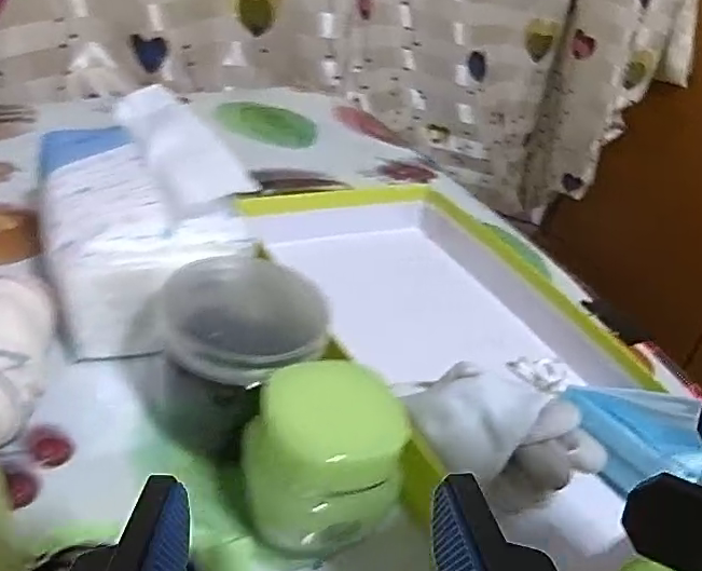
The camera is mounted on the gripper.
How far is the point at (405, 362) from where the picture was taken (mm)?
about 347 millimeters

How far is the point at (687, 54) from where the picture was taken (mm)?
about 947 millimeters

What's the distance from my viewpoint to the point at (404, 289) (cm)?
about 40.1 centimeters

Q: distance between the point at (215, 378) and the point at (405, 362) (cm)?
about 13.5 centimeters

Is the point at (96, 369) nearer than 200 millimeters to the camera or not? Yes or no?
no

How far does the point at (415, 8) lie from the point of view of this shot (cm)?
about 85.1 centimeters

